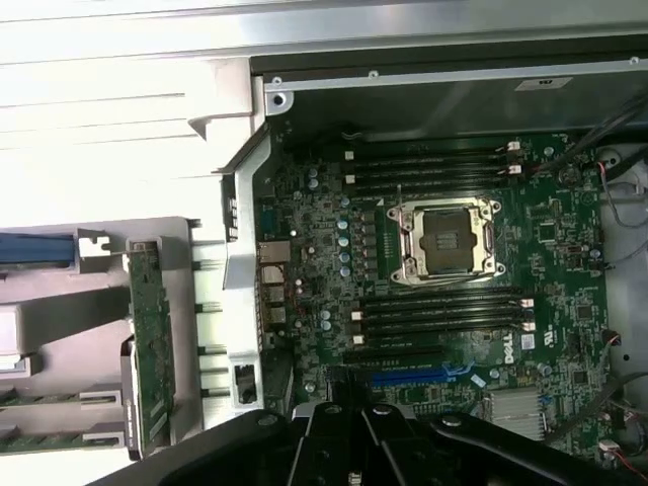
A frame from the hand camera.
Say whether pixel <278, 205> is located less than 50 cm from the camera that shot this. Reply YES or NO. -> YES.
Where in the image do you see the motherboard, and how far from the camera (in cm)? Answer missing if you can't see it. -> <303, 203>, 35.4 cm
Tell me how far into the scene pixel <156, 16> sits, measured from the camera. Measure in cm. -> 37.2 cm.
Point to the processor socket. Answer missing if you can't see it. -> <447, 238>
